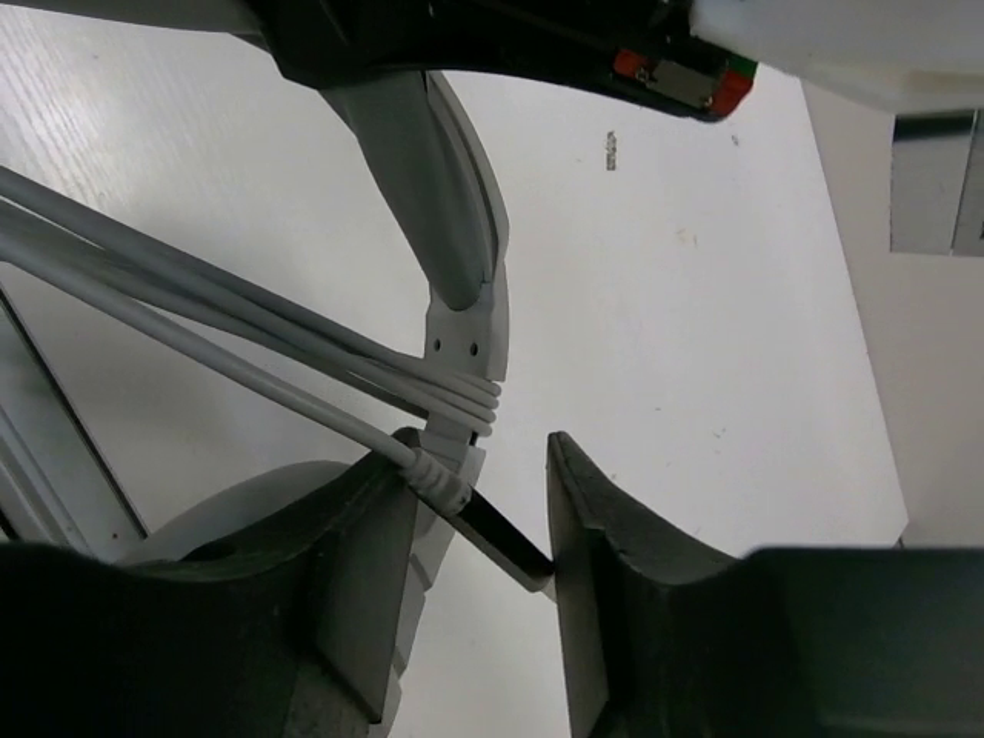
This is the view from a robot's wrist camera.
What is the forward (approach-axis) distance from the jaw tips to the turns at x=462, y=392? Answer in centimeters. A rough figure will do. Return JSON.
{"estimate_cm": 2}
